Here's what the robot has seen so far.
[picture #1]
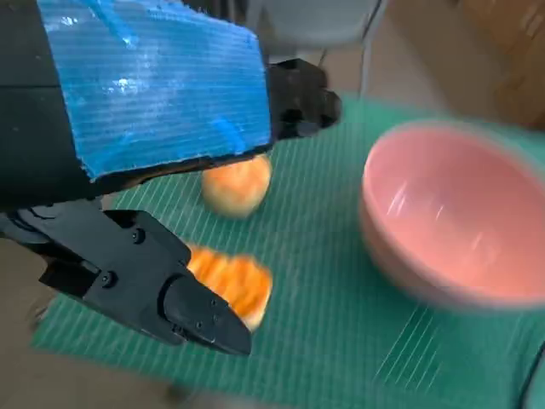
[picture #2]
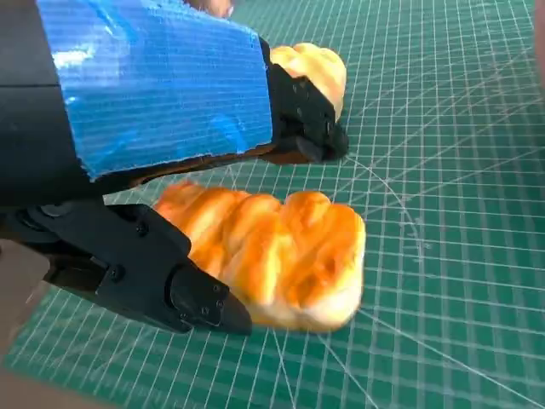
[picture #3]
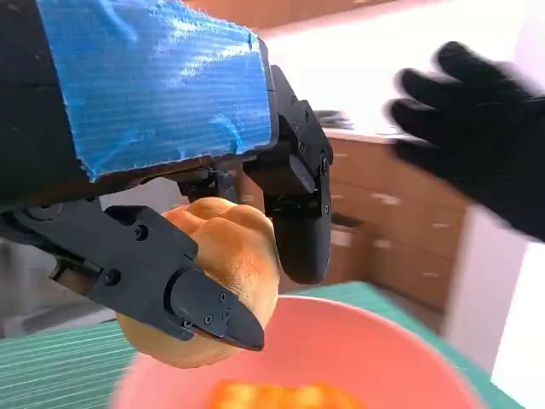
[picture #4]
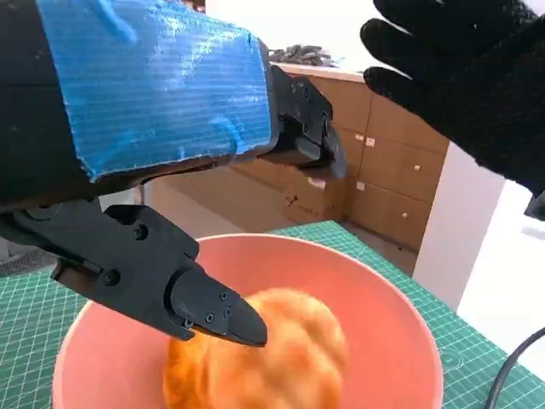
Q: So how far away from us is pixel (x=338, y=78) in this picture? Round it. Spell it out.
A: Eighty inches
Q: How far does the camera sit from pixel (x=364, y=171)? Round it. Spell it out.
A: Seventy-nine inches
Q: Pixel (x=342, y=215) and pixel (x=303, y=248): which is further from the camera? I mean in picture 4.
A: Pixel (x=342, y=215)
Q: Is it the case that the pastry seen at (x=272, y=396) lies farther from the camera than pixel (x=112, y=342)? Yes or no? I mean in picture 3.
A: No
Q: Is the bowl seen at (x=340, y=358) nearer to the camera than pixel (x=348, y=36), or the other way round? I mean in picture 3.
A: The bowl seen at (x=340, y=358)
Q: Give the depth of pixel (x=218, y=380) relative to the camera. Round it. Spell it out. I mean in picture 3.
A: Ten inches
